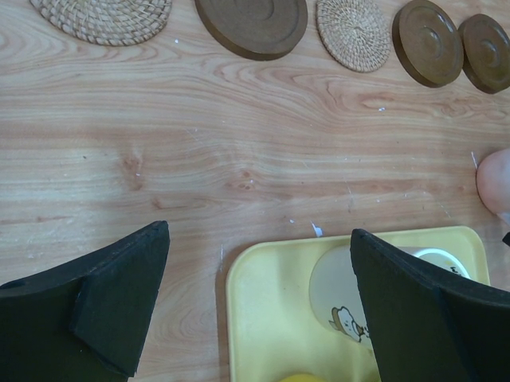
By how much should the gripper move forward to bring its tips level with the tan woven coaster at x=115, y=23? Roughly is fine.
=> ~17cm.
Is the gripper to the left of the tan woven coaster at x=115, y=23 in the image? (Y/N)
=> N.
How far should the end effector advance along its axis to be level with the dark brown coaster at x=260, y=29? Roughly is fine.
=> ~22cm.
